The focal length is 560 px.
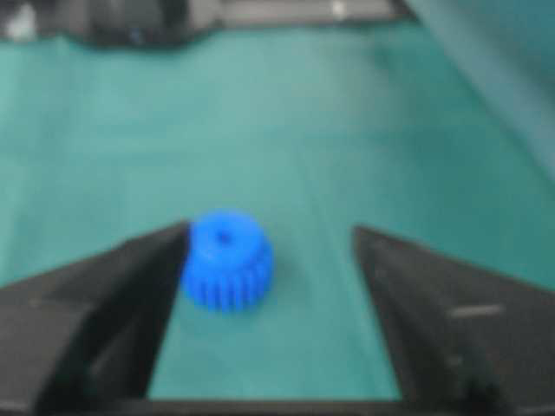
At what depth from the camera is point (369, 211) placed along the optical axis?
464 mm

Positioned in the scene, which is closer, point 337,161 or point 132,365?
point 132,365

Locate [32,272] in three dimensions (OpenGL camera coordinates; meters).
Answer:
(-0.173, -0.040, -0.402)

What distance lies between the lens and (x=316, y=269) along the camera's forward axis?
41.5 cm

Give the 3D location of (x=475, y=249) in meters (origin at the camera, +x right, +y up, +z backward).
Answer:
(0.156, -0.025, -0.437)

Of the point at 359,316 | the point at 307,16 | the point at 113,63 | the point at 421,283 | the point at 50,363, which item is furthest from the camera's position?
the point at 307,16

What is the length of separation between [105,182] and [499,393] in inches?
17.06

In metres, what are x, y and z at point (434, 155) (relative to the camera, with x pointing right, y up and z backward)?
(0.149, 0.057, -0.524)

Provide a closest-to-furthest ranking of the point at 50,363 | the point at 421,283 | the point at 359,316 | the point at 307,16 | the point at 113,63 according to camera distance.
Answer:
1. the point at 50,363
2. the point at 421,283
3. the point at 359,316
4. the point at 113,63
5. the point at 307,16

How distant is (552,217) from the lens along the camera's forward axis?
0.467 m

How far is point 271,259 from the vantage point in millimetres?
390

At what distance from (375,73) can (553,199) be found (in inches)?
9.56

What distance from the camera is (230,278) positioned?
0.367 m

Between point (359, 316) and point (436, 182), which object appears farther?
point (436, 182)

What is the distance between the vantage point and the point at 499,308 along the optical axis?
0.316 ft

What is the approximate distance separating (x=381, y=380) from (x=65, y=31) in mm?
537

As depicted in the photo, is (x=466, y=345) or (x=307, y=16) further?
(x=307, y=16)

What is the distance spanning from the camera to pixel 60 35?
65.9 cm

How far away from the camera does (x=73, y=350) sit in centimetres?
9.1

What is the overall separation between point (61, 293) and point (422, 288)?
7.1 cm

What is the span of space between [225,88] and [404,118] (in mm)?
189

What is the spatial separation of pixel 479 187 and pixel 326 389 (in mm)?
247

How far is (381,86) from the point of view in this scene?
61.1cm
